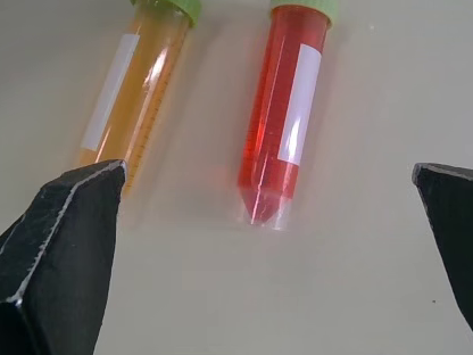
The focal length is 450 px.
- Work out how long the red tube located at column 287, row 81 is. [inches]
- approx. 4.2 inches
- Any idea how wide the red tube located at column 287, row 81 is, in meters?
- approx. 0.026 meters
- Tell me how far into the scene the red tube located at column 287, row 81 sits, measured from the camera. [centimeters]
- approx. 21.3 centimeters
